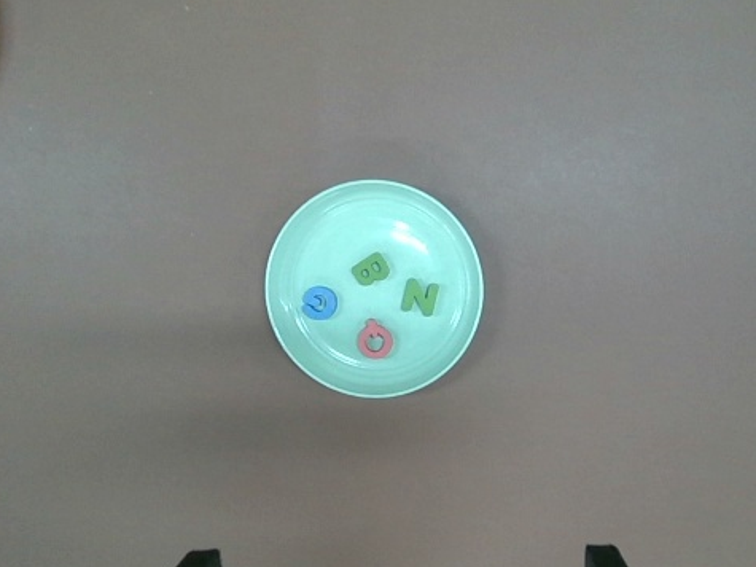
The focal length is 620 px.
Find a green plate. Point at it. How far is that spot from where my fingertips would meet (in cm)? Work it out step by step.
Where the fingertips would meet: at (403, 558), depth ≈ 16.4 cm
Green plate: at (411, 220), depth ≈ 57.0 cm
Ahead = object depth - fingertip depth = 57.0 - 16.4 = 40.6 cm
Right of the fingertips ≈ -2.0 cm
Down from the fingertips ≈ -16.4 cm
Distance = √(ahead² + right² + down²) = √(40.6² + (-2.0)² + (-16.4)²) = 43.8 cm
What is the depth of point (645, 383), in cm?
59.4
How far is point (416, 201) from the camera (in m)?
0.558
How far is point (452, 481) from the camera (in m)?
0.612
